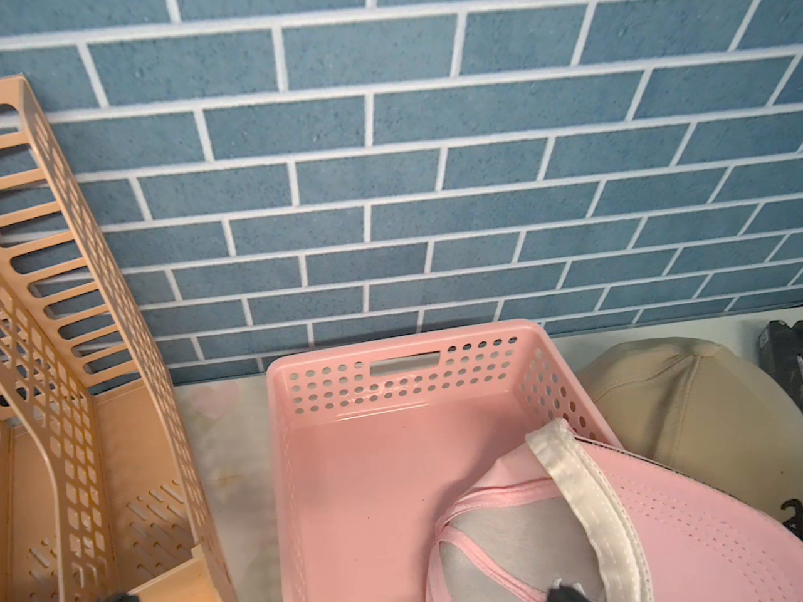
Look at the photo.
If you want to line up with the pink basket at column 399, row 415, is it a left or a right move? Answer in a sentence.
In the photo, the pink basket at column 399, row 415 is found to the right of the gripper.
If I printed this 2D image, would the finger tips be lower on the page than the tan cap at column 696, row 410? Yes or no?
Yes.
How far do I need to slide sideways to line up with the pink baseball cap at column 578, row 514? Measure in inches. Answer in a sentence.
For the fingers to line up with the pink baseball cap at column 578, row 514, the hand should shift 6.2 in to the right.
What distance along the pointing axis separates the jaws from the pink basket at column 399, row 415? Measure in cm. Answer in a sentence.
For the fingertips to be even with the pink basket at column 399, row 415, the arm must advance 29.1 cm.
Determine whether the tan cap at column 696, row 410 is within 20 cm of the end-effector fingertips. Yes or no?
No.
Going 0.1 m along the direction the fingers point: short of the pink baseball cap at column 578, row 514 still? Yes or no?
Yes.
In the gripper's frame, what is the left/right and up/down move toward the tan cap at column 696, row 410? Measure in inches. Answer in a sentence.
To center the tan cap at column 696, row 410 on the tool axis, the gripper moves 9.7 in to the right and 2.9 in down.
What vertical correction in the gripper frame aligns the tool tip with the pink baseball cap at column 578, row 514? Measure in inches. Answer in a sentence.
The gripper's vertical error to the pink baseball cap at column 578, row 514, expressed in its own frame, is 4.9 in down.
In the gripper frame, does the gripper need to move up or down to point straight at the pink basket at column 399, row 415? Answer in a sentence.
In the gripper's own frame, the vertical direction toward the pink basket at column 399, row 415 is down.
